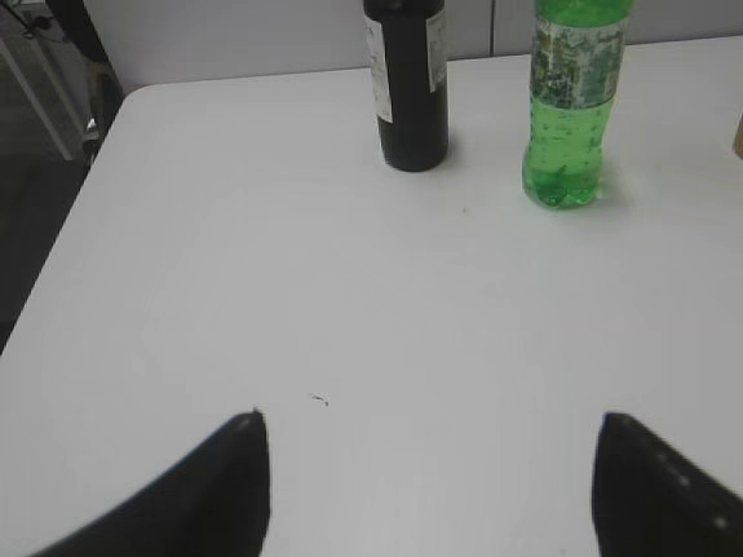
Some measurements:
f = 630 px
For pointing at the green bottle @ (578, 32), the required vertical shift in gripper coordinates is up.
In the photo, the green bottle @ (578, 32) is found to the right of the gripper.
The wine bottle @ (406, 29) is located 14.9 in from the end effector's fingertips.
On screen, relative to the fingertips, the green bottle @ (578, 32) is higher.
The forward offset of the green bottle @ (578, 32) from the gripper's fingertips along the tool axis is 12.1 in.
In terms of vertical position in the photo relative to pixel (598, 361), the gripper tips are further down.
